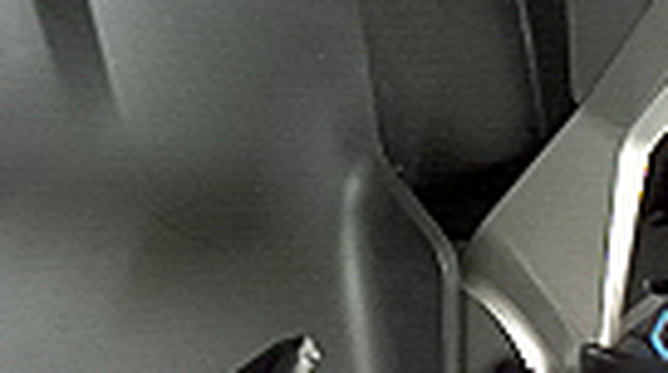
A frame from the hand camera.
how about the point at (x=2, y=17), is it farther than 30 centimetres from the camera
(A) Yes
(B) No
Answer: (B)
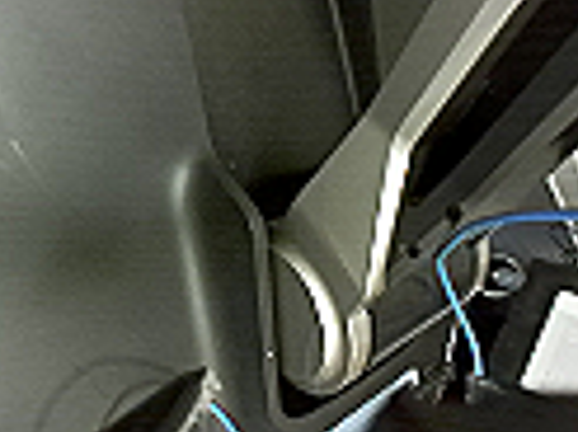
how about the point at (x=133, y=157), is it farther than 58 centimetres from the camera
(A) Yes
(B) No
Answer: (B)
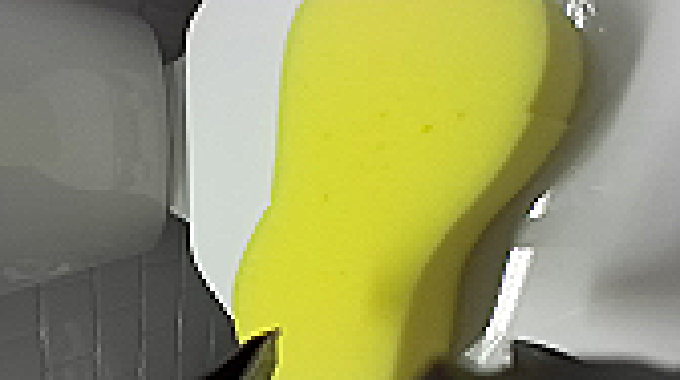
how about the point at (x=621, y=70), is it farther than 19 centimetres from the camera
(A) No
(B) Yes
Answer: (A)
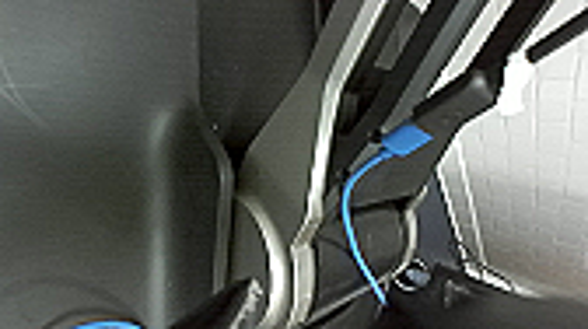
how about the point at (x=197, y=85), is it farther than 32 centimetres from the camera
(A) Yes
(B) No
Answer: (B)
